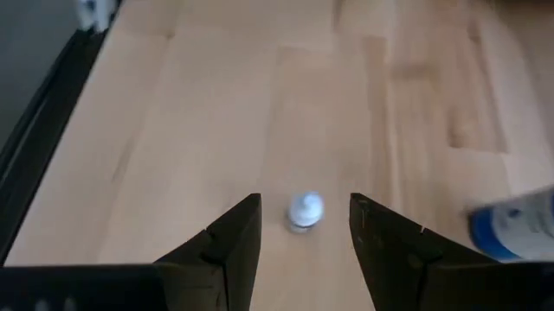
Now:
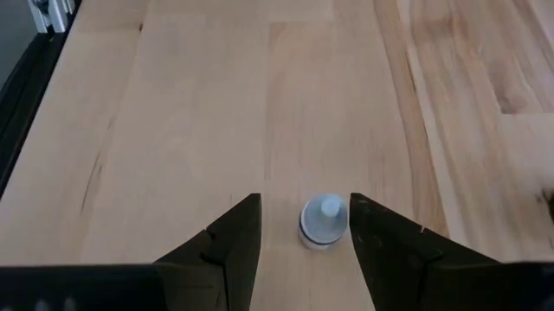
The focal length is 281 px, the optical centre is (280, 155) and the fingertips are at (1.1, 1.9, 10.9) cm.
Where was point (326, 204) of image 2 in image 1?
[307, 198]
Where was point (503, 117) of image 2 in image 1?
[449, 150]
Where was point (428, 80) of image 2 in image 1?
[398, 112]
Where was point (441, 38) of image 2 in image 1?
[414, 79]
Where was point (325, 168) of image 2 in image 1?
[310, 172]
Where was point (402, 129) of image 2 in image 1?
[371, 150]
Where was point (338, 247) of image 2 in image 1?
[314, 232]
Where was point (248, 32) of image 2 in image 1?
[262, 53]
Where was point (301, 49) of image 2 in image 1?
[303, 74]
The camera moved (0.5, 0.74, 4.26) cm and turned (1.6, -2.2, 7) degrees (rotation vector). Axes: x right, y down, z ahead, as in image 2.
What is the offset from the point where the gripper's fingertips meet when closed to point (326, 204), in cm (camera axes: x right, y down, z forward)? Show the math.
Same point in image 1: (307, 198)
Lens distortion: small
Without the rotation = (307, 198) rotated by (-1.6, 2.2, -7) degrees = (324, 202)
Disparity in x = 324 − 326 = -2 px, too small to triangulate
Depth ≈ 10.1 cm
Right of the camera = (x − centre x) × depth ÷ focal length = (326 − 280) × 10.1 ÷ 281 = 1.7 cm
Down from the camera = (y − centre y) × depth ÷ focal length = (204 − 155) × 10.1 ÷ 281 = 1.8 cm
From the fingertips = (right, down, depth) − fingertips = (1.7, 1.8, 10.1) − (1.1, 1.9, 10.9) = (0.6, -0.1, -0.8) cm
Between the fingers? yes
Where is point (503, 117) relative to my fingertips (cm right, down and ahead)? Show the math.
Same point in image 1: (449, 150)
Lens distortion: small
Without the rotation = (449, 150) rotated by (-1.6, 2.2, -7) degrees = (462, 136)
Disparity in x = 462 − 503 = -41 px
Pixels from centre = 462 − 280 = 182 px
Depth = (focal length × move right − pixels from centre × move ahead) ÷ disparity = (281 × 0.5 − 182 × 4.26) ÷ (-41) = (140.5 − 775.32) ÷ (-41) = -634.82 ÷ (-41) = 15.5 cm
Right of the camera = (x − centre x) × depth ÷ focal length = (503 − 280) × 15.5 ÷ 281 = 12.3 cm
Down from the camera = (y − centre y) × depth ÷ focal length = (117 − 155) × 15.5 ÷ 281 = -2.1 cm
From the fingertips = (right, down, depth) − fingertips = (12.3, -2.1, 15.5) − (1.1, 1.9, 10.9) = (11.2, -4.0, 4.6) cm
Between the fingers? no
